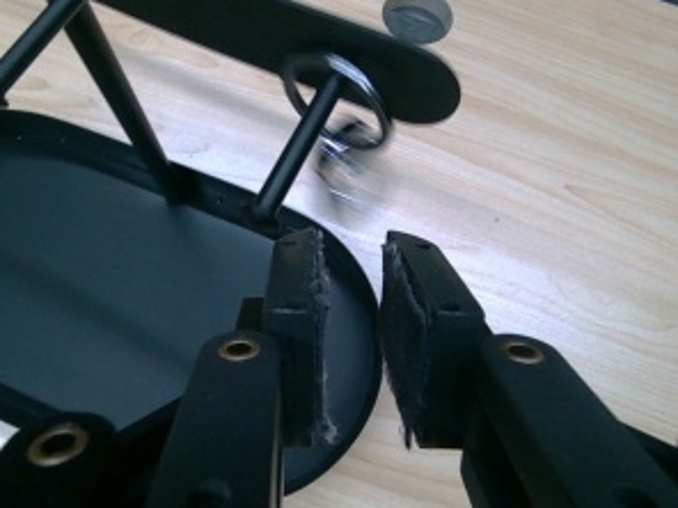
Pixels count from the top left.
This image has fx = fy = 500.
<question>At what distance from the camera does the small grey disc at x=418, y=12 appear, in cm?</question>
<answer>35.2 centimeters</answer>
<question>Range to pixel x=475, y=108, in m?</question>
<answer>0.332 meters</answer>
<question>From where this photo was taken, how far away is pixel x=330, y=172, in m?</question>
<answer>0.311 meters</answer>
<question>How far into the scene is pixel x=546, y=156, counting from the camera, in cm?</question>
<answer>32.6 centimeters</answer>
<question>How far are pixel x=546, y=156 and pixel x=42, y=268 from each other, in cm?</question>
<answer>31.5 centimeters</answer>
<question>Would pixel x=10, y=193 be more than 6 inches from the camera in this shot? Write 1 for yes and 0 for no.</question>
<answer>1</answer>
